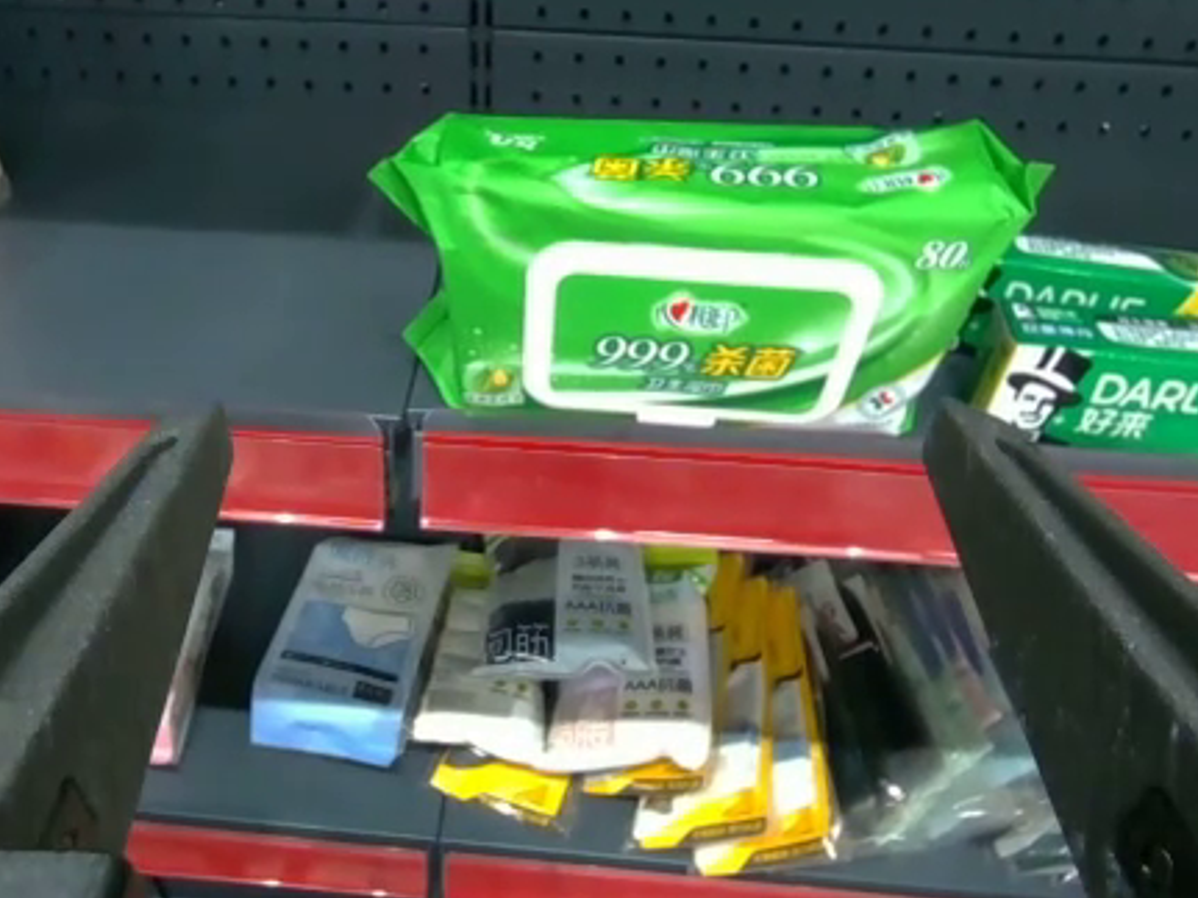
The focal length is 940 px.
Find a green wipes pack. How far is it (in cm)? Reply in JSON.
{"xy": [690, 271], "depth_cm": 30.2}
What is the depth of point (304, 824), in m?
0.68
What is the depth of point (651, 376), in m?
0.34
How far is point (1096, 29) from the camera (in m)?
0.52
